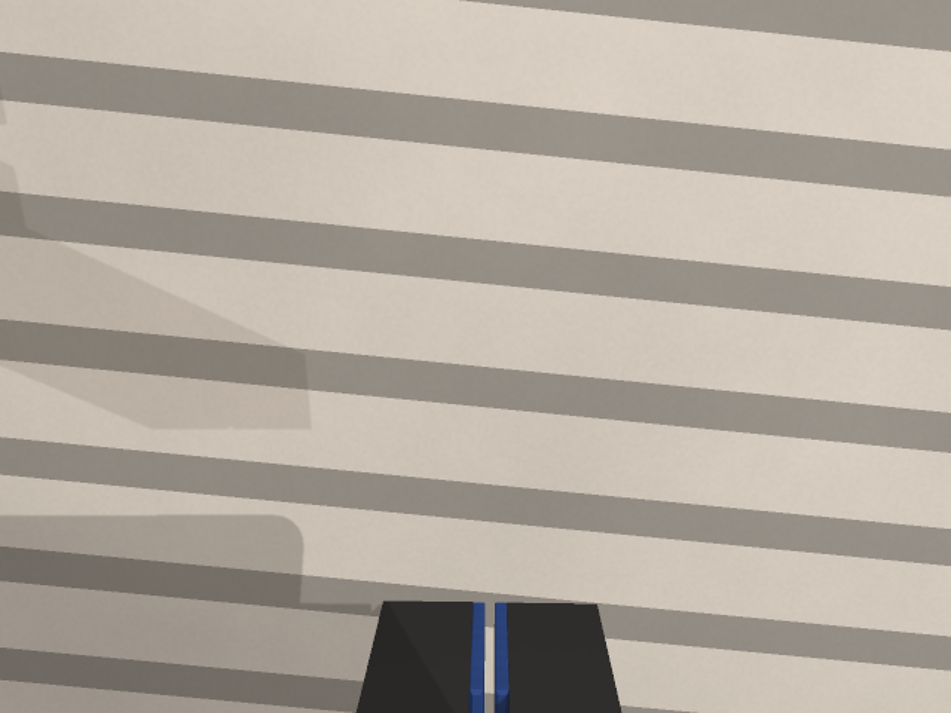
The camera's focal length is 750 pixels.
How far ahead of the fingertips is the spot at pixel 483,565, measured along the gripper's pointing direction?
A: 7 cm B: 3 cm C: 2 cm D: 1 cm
B: 3 cm
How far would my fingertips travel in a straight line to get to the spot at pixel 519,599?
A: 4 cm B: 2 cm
A: 4 cm
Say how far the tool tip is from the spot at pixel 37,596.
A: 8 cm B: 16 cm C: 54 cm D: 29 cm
A: 8 cm
